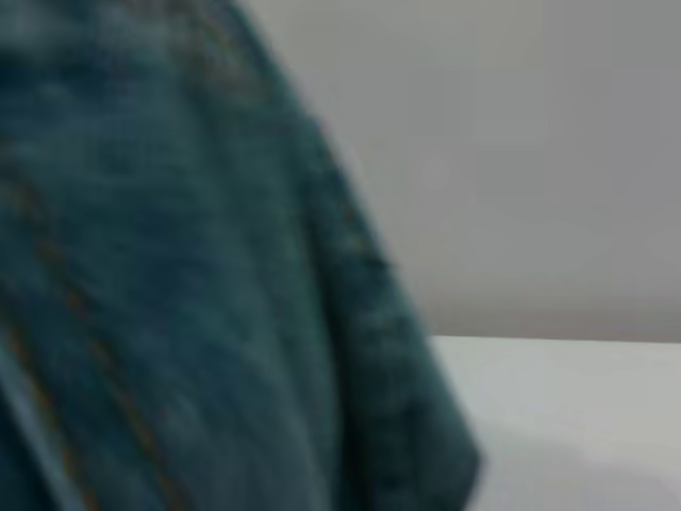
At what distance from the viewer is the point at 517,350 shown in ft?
1.065

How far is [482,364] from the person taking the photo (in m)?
0.322

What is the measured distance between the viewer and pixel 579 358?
0.309 meters

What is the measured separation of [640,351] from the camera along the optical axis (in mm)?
302

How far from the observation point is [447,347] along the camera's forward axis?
0.341 m
